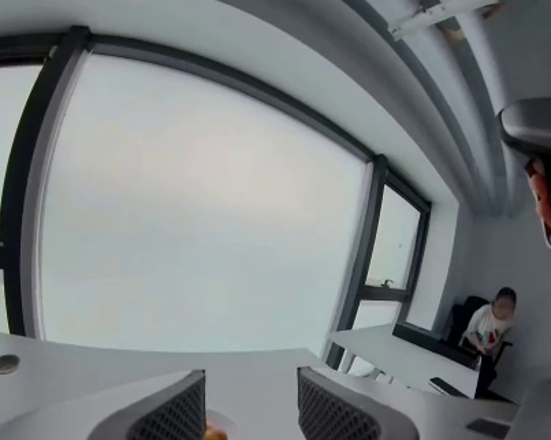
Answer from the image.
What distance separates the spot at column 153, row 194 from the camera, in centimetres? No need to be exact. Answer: Roughly 70 centimetres from the viewpoint.
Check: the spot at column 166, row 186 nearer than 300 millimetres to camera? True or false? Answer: false
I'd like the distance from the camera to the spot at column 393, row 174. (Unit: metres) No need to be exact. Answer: The spot at column 393, row 174 sits about 1.36 metres away.
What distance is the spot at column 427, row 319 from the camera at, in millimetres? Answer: The spot at column 427, row 319 sits about 1433 millimetres away.
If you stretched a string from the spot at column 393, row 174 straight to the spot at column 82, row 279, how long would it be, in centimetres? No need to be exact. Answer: Roughly 178 centimetres.
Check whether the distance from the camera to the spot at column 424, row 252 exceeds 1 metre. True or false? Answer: true
